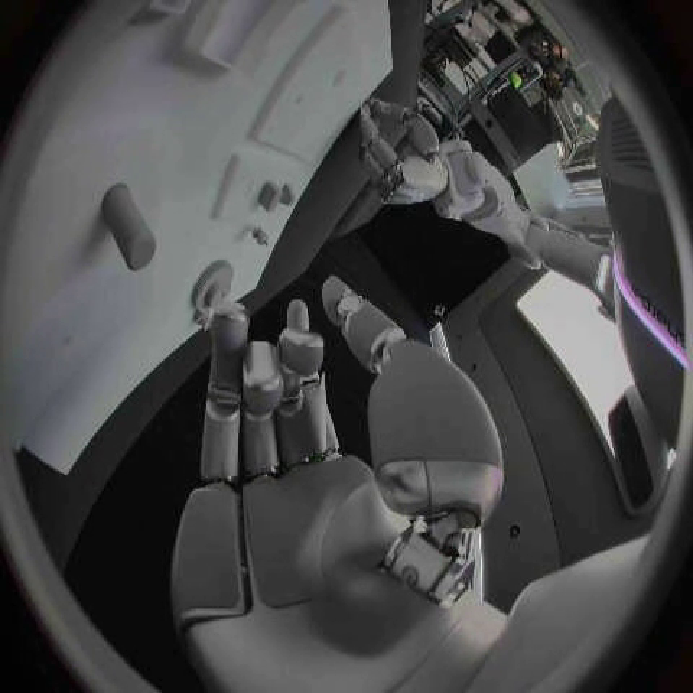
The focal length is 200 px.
How far into the scene is the surface at column 426, row 299, counting from the camera?

3.05 metres

How far into the scene is the surface at column 371, row 251, counting from the camera?

2.96 metres

How far into the scene is the surface at column 439, row 264, counting from the camera?

2.83 metres

How far into the scene is the surface at column 292, row 212, counting from the camera?

0.29 metres

How far into the scene is the surface at column 458, row 289, counting from the camera?

2.90 metres

How far into the scene is the surface at column 511, row 371, counting from the camera?

1.69 metres

Quick one: depth of the surface at column 464, row 269?

2.76 metres

Please estimate how far the surface at column 292, row 212 lies from the surface at column 464, row 269.

3.36 metres

